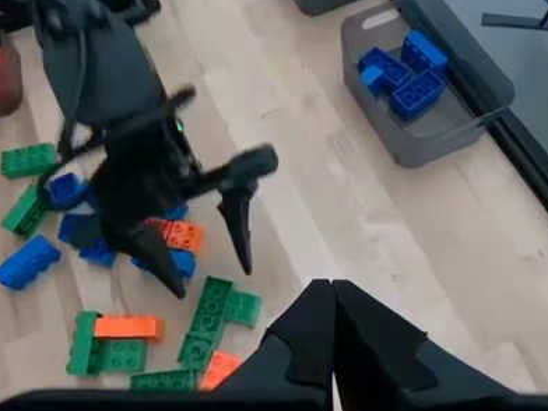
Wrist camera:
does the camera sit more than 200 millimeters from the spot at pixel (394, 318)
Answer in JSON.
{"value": false}
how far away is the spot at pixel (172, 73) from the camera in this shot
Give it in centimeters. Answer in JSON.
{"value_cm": 64.9}
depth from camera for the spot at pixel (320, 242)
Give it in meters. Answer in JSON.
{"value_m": 0.525}
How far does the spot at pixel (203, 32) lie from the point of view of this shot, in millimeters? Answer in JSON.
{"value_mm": 676}
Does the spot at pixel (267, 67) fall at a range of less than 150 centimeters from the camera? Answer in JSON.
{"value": true}
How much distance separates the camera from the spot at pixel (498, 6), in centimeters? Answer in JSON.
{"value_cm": 174.0}
